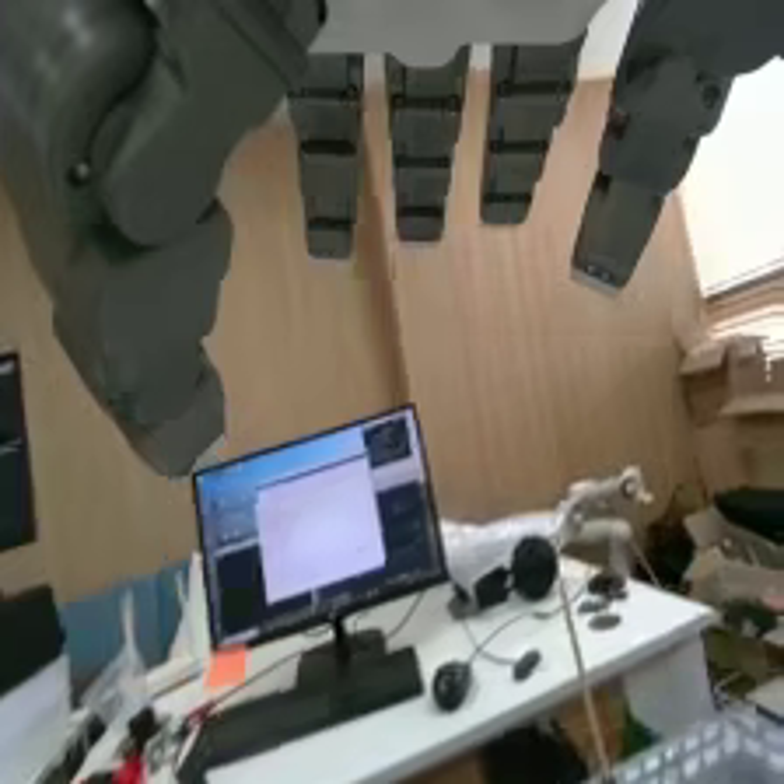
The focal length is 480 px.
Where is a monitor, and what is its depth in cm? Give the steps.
Position in the image: (320, 530)
Opposite edges: (205, 562), (431, 497)
Size in the image = sqrt((431 - 205)**2 + (562 - 497)**2) = 235 px
Physical size ~ 51.7 cm
Depth = focal length * physical size / size in the image = 480 * 51.7 / 235 = 105.6 cm
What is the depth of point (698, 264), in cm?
338.3
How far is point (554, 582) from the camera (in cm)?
112.0
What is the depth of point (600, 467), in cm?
298.1
